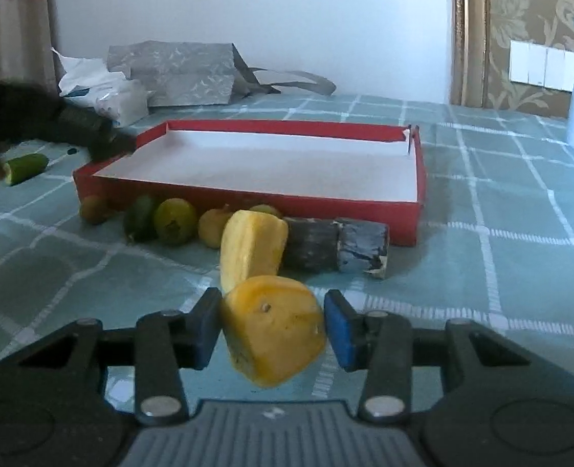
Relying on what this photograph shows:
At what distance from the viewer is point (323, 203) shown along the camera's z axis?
0.868ft

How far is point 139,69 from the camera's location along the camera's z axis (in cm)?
66.9

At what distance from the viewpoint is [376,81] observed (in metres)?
0.857

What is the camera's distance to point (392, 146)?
0.423 meters

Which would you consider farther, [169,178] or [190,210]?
[169,178]

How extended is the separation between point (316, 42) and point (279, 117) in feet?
1.263

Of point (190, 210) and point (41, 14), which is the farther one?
point (41, 14)

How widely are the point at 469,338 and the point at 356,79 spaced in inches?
35.27

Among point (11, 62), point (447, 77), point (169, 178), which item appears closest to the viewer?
point (169, 178)

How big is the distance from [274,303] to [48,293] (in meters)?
0.196

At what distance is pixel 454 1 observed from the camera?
626 mm

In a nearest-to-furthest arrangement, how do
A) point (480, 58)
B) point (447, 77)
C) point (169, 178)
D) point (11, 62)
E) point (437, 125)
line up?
point (169, 178)
point (437, 125)
point (480, 58)
point (447, 77)
point (11, 62)

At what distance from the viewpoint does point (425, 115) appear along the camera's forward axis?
1.962ft

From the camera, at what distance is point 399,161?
0.407 metres

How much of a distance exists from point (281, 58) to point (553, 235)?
0.809 meters

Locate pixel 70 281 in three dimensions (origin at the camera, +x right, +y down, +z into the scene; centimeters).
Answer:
(-15.5, 3.7, 24.3)

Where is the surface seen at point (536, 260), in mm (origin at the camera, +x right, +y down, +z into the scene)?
(189, 24, 244)

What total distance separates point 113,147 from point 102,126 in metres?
0.022

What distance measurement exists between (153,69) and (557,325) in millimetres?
746

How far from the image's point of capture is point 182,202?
279 mm

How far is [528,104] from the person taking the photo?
68.3 cm

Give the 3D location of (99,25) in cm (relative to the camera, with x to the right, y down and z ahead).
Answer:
(-60.3, -66.0, 98.9)

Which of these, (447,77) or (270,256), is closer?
(270,256)
